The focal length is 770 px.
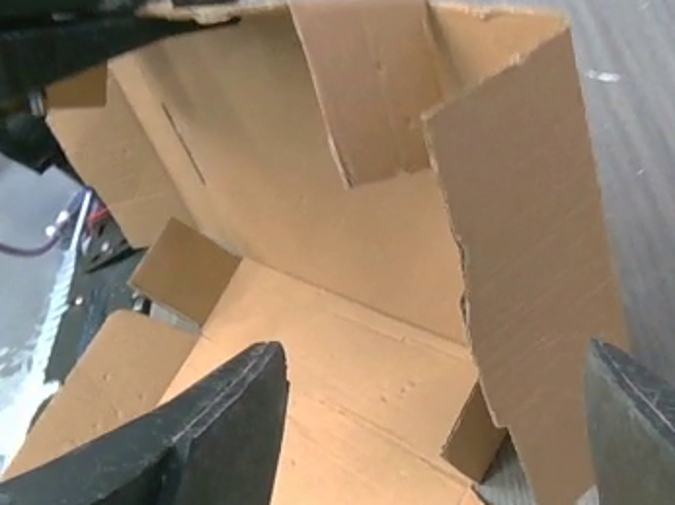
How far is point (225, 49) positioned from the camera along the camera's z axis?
37.1 centimetres

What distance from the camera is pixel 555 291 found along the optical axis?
0.773 ft

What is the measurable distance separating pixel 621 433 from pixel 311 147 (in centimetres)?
27.9

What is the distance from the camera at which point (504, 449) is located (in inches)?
13.44

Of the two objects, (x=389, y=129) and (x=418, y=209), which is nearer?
(x=389, y=129)

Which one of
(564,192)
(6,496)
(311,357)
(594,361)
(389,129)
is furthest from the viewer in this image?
(311,357)

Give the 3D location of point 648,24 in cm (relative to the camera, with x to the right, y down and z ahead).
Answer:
(18.2, -13.4, 43.1)

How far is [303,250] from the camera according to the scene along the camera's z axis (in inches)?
18.48

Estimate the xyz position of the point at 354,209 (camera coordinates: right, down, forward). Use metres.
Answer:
(0.009, -0.021, 0.388)

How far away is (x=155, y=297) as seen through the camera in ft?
1.765

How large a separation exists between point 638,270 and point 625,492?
0.255 metres

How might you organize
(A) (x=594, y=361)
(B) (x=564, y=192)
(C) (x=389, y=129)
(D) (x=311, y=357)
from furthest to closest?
(D) (x=311, y=357)
(C) (x=389, y=129)
(B) (x=564, y=192)
(A) (x=594, y=361)

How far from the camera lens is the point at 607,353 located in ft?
0.425

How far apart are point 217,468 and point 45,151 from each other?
0.599m

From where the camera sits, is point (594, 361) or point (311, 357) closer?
point (594, 361)

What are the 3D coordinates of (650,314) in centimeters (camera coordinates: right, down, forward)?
(14.1, 2.8, 32.9)

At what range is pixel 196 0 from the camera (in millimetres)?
326

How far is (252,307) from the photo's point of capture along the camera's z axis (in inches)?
20.62

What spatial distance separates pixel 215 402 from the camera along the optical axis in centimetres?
11.4

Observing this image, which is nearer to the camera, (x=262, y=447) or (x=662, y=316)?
(x=262, y=447)

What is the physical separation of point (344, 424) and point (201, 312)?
174 millimetres

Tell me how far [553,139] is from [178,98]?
0.931 ft

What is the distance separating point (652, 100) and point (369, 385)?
218 mm
